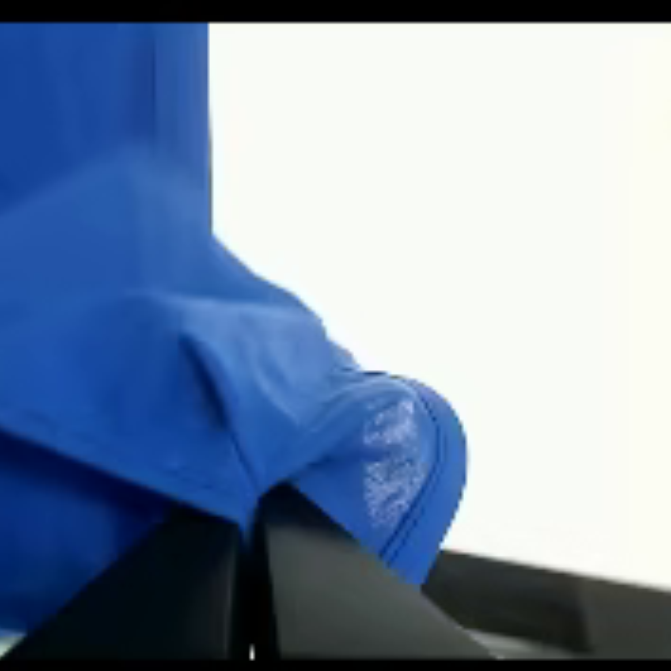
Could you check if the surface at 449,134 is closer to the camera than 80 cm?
yep

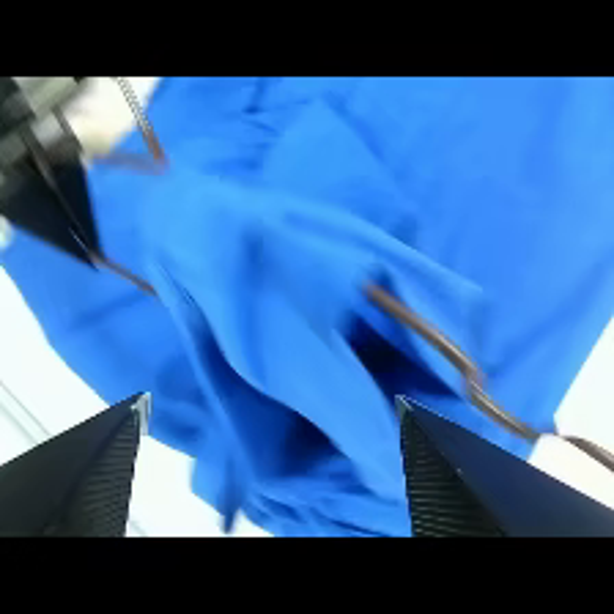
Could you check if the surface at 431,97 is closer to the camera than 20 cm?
nope

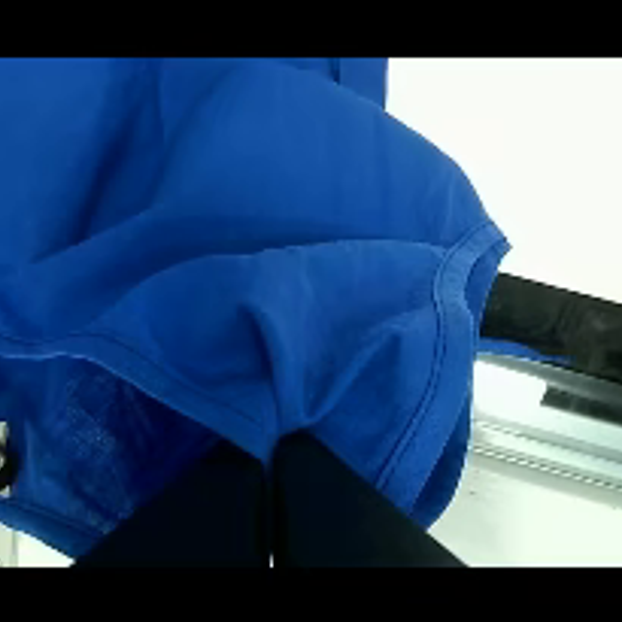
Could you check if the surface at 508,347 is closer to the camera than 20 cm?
nope

